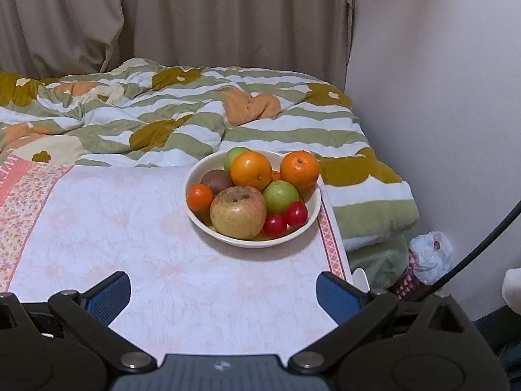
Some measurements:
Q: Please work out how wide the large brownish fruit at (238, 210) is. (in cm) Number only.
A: 6.9
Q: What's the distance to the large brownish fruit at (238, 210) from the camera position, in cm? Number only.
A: 35.3
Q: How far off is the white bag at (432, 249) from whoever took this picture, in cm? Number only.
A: 67.8
